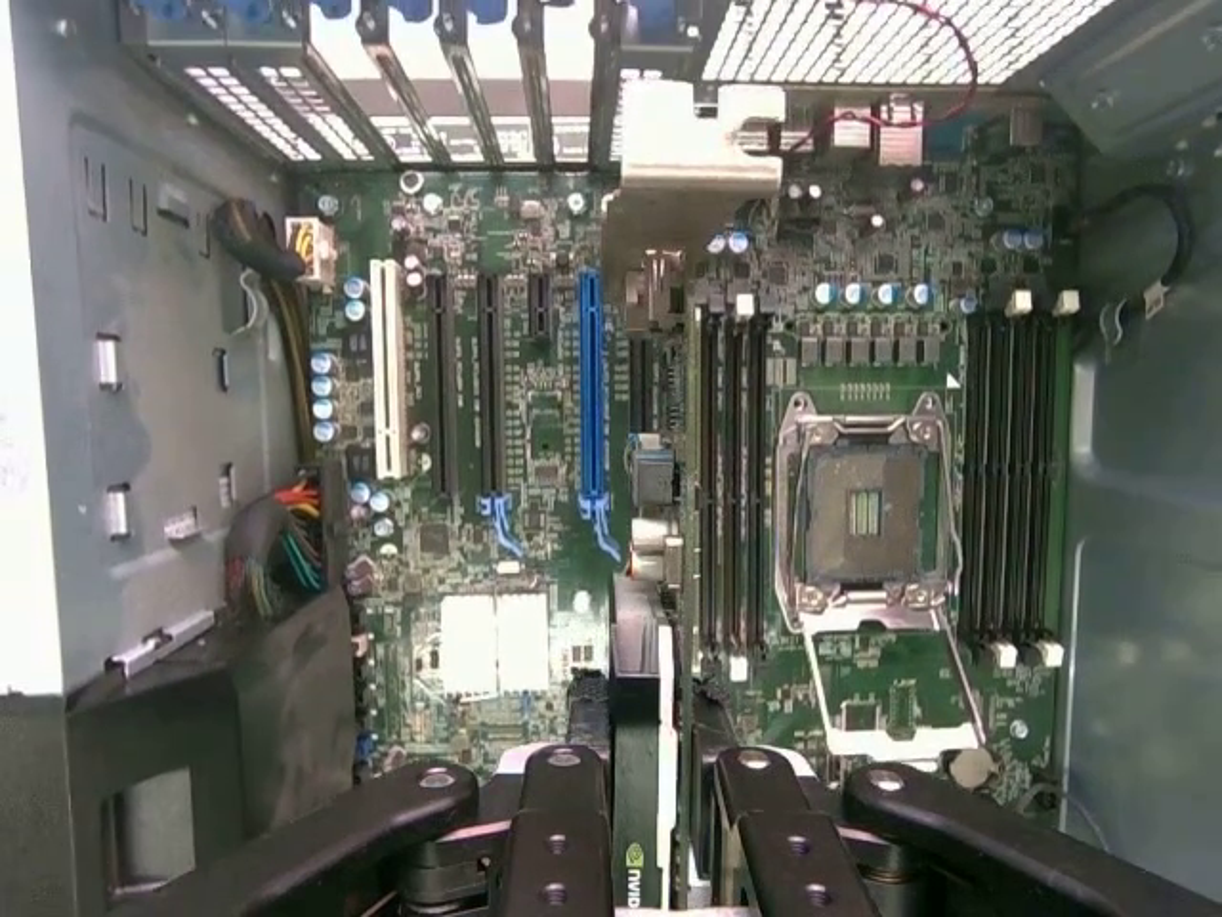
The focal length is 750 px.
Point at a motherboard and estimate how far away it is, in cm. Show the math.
Location: (541, 440)
Edges: (320, 444), (1063, 464)
Apparent size = √((1063 − 320)² + (464 − 444)²) = 743 px
Actual size ≈ 31.6 cm
Depth = focal length × actual size / apparent size = 750 × 31.6 / 743 = 31.9 cm
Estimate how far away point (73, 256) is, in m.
0.178
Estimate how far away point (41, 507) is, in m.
0.168
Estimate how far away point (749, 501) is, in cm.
31.7
